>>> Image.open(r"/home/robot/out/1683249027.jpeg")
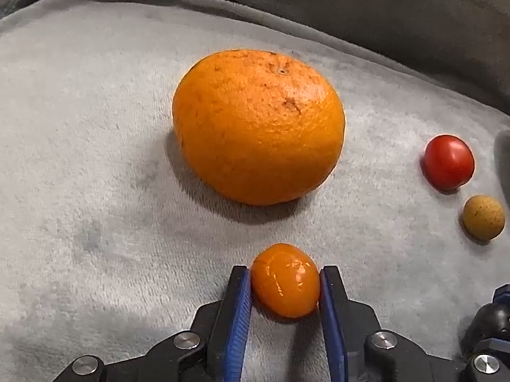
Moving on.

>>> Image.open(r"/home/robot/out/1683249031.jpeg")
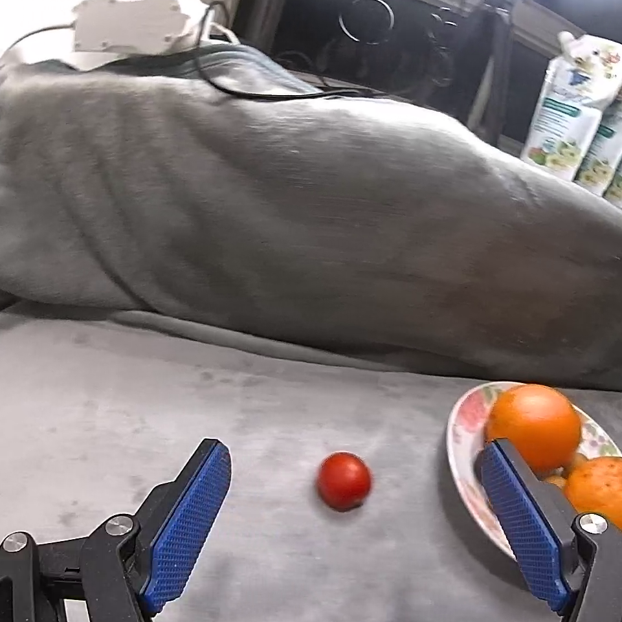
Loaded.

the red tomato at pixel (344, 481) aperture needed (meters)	0.034
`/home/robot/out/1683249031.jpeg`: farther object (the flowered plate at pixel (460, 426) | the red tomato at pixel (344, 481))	flowered plate
